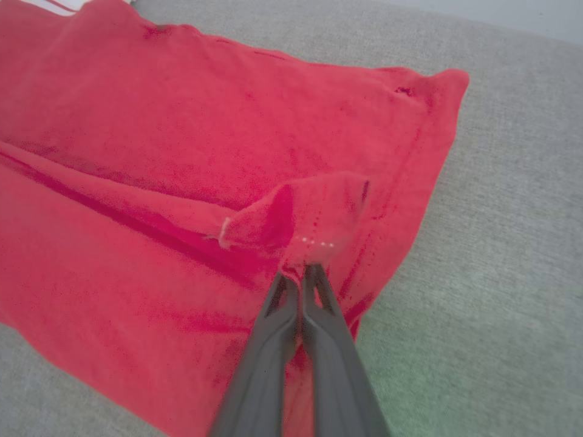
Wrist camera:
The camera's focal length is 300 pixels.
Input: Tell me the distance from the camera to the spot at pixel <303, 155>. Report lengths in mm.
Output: about 169 millimeters
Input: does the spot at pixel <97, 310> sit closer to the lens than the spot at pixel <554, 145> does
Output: yep
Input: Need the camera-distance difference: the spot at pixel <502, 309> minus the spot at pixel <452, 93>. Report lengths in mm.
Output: about -23 millimeters
